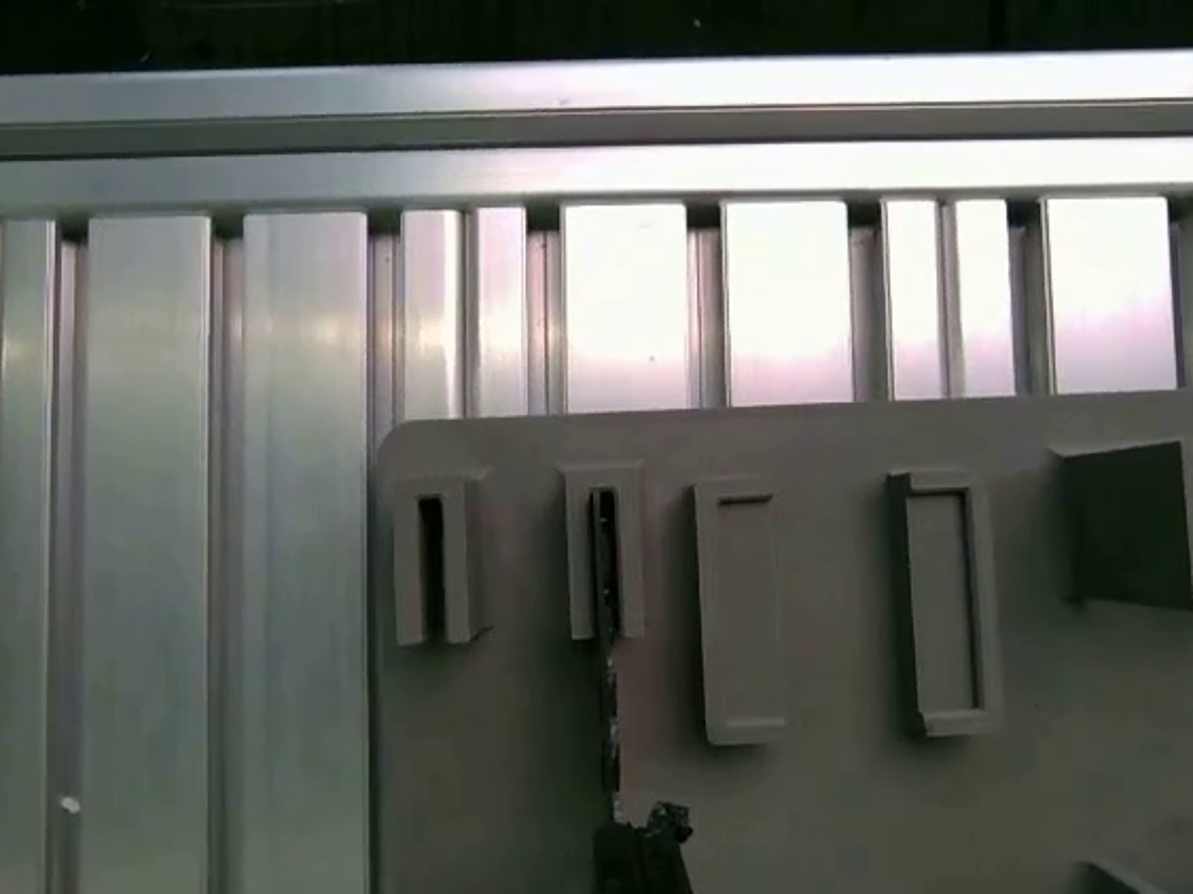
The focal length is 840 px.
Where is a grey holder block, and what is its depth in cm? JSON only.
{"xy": [937, 507], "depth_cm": 18.8}
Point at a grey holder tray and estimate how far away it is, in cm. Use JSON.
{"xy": [929, 651], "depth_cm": 18.6}
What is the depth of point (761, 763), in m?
0.195
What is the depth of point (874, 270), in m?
0.207
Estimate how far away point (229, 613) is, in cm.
20.2
